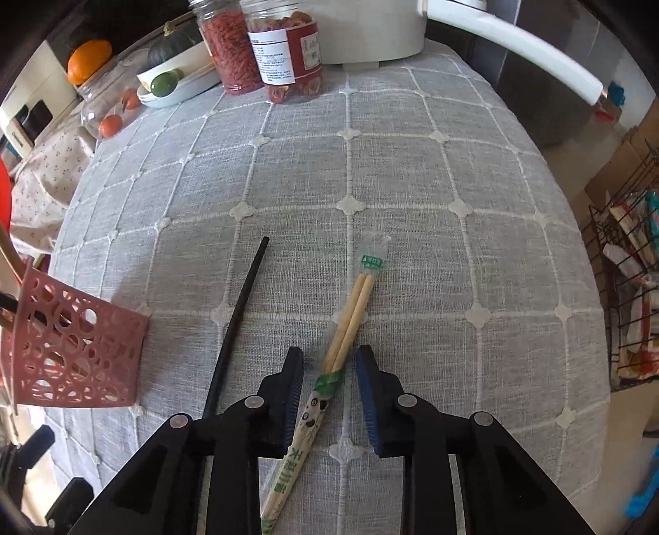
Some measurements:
How much is the distance from pixel (247,421) to pixel (377,482), in mm? No need to be exact. Use a full sentence. A string stretched from pixel (247,421) to pixel (377,482) would measure 85mm.
From the camera's point of view, is pixel (380,184) or pixel (236,122) farther away? Use a full sentence. Between pixel (236,122) and pixel (380,184), the object deeper in the scene is pixel (236,122).
Estimate depth: pixel (184,159). Answer in mm. No need to be exact. Use a full sentence. Along the camera's viewing axis, pixel (184,159) is 180mm out.
Pixel (247,421) is how far from the camera, in mm? No need to be exact. Use a full sentence. The z-distance from the camera to pixel (247,421) is 67mm.
How far is pixel (384,358) to pixel (493,352), in mm? No need to be exact. Use a full sentence. The segment joining pixel (384,358) and pixel (493,352) has a length of 62mm.
